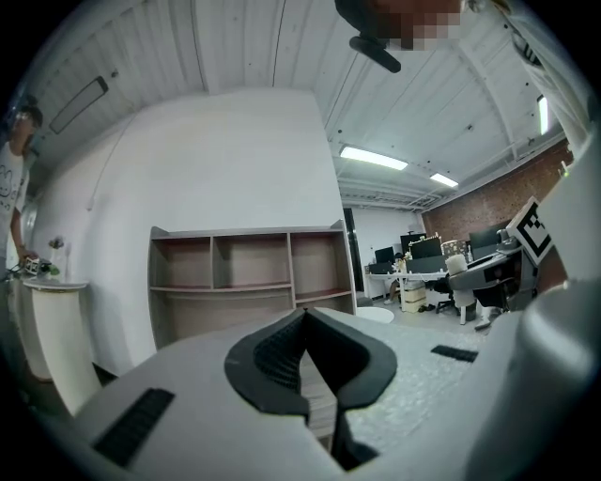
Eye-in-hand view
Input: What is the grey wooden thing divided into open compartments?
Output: A shelving unit
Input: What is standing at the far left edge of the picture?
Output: A person
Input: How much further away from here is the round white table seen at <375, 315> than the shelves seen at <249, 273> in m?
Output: 0.396 m
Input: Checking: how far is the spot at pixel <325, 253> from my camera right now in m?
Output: 0.728 m
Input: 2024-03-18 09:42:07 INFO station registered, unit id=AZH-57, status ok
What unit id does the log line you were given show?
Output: AZH-57
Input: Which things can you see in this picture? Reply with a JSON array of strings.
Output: ["black gripper jaws", "shelving unit", "white wall", "ceiling", "ceiling lights", "brick wall", "desks", "monitors", "person", "black and white marker"]
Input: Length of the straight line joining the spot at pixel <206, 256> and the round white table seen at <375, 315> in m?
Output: 1.286 m
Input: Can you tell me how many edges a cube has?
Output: 12 edges
